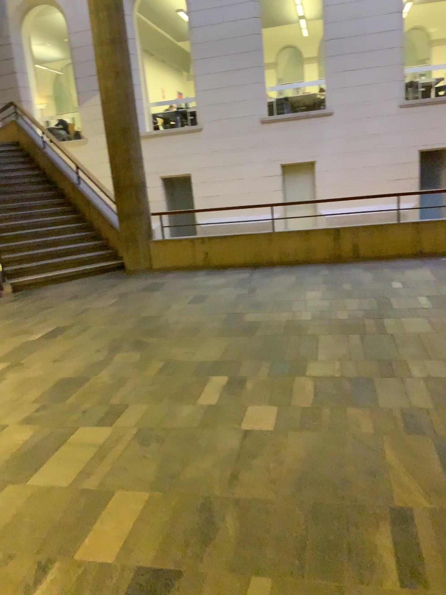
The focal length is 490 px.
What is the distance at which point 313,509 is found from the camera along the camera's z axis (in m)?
2.17

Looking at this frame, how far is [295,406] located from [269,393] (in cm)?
27

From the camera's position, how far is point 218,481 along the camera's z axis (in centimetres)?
242

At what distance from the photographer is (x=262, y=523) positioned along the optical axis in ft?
6.93

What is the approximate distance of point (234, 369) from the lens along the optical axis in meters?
3.77

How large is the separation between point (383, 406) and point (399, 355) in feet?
2.82

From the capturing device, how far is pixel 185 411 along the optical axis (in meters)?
3.17

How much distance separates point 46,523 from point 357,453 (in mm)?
1535

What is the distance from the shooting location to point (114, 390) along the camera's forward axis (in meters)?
3.59

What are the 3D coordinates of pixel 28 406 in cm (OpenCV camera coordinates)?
(-135, 81, 344)

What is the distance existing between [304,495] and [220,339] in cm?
227

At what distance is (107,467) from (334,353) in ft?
6.59

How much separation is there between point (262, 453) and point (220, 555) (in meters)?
0.73

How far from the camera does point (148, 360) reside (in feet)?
13.5

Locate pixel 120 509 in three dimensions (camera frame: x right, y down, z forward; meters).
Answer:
(-0.47, 1.00, 2.28)

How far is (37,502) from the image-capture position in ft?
7.83

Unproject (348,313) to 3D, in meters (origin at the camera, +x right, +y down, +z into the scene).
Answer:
(1.23, 0.22, 4.81)

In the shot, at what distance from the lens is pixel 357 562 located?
1.85 metres
